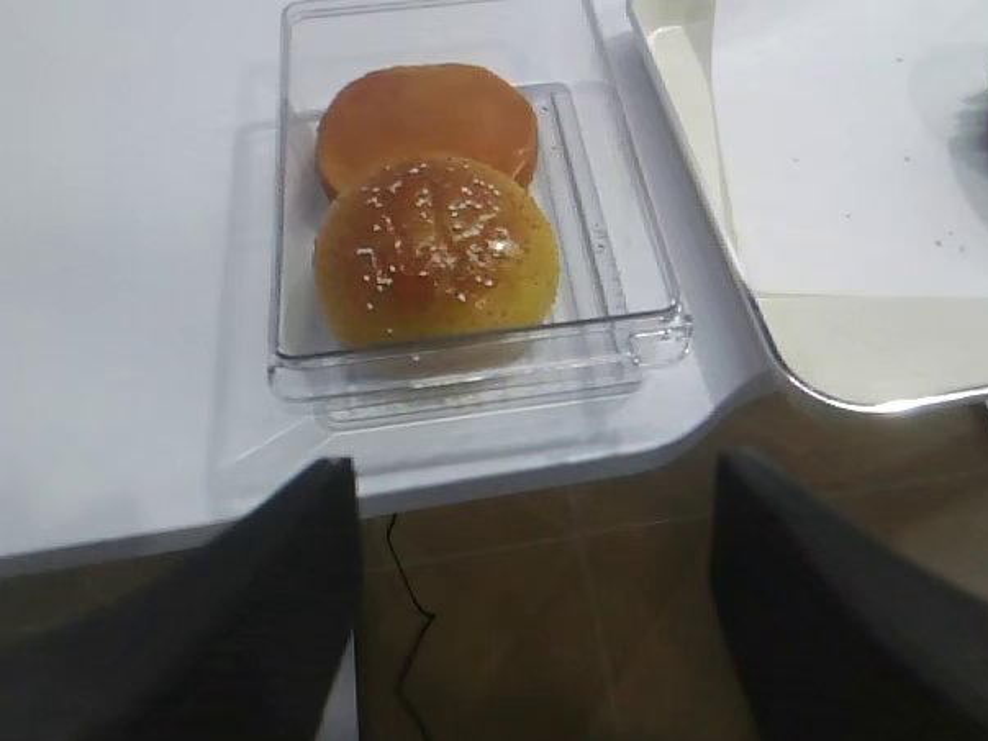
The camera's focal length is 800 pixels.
Operator: Along the gripper's forward direction, how far do the fingertips have left to the sesame bun near (433, 248)?
Robot: Estimated 16.5 centimetres.
Operator: Check whether the end effector's approach axis comes within 1.8 centimetres of the sesame bun near (433, 248).
Robot: No.
Operator: which way to nudge the arm for the smooth bun near (426, 123), left or right
Robot: Easy: left.
Operator: How much reach is still needed along the approach axis to get level with the smooth bun near (426, 123)?
Robot: The smooth bun near (426, 123) is 25.6 centimetres ahead.
